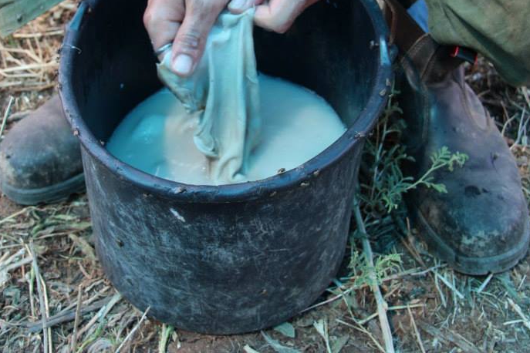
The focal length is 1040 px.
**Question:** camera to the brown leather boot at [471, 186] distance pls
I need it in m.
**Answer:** The brown leather boot at [471, 186] sits about 1.198 m away.

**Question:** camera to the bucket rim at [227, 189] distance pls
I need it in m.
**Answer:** The bucket rim at [227, 189] sits about 0.946 m away.

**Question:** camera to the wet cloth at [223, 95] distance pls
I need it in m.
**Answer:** The wet cloth at [223, 95] sits about 1.121 m away.

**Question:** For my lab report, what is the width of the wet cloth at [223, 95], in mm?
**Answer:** Probably around 90 mm.

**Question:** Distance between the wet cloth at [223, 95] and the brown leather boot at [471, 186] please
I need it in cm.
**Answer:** approx 31.4 cm

